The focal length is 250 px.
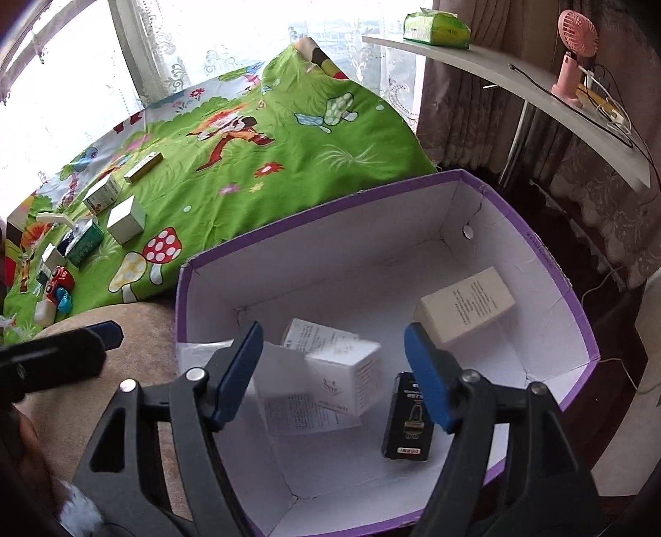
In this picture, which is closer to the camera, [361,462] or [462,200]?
[361,462]

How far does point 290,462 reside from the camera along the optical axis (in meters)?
0.189

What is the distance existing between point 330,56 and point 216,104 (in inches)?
14.13

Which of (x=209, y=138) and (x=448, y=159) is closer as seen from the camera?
(x=209, y=138)

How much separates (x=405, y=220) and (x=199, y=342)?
0.780 feet

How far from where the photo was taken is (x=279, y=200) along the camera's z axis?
23.9cm

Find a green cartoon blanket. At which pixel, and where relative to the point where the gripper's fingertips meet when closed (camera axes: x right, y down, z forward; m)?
[256,165], offset (-0.095, -0.148, 0.158)

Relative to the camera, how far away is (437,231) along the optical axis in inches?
12.32

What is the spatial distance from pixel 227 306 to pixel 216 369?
0.635ft

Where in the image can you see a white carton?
(345, 374)

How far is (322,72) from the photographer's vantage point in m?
0.320

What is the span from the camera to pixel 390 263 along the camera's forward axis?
309 mm

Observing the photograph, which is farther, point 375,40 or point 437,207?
point 375,40

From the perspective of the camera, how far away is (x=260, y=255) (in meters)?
0.228

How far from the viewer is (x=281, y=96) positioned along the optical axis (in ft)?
1.205

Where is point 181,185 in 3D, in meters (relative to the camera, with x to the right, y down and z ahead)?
(-0.200, -0.095, 0.283)

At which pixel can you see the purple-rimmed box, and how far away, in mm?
(455, 176), 239 mm

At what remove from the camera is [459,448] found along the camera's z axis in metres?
0.044

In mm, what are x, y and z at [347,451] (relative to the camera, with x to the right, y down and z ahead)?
(13, 187, 193)

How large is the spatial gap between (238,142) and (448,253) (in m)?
0.337
